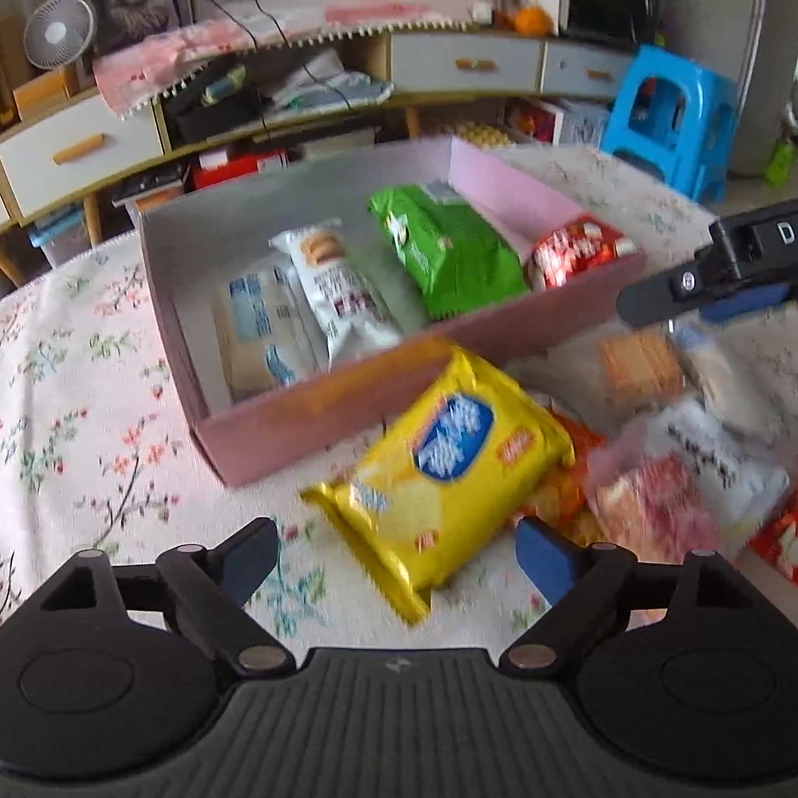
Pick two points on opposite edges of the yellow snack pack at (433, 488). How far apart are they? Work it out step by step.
Real size ≈ 8.3 cm
Endpoints: (359, 559), (529, 398)
Size in the image = √((529 − 359)² + (559 − 398)²) = 234 px
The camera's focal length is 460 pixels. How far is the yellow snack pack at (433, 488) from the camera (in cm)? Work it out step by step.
Distance = focal length × real size ÷ size in the image = 460 × 8.3 ÷ 234 = 16.3 cm
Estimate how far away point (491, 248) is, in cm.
22.0
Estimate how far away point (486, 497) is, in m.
0.147
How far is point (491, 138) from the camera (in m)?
1.173
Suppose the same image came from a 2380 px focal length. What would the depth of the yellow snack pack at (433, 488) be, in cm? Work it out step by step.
Distance = focal length × real size ÷ size in the image = 2380 × 8.3 ÷ 234 = 84.4 cm
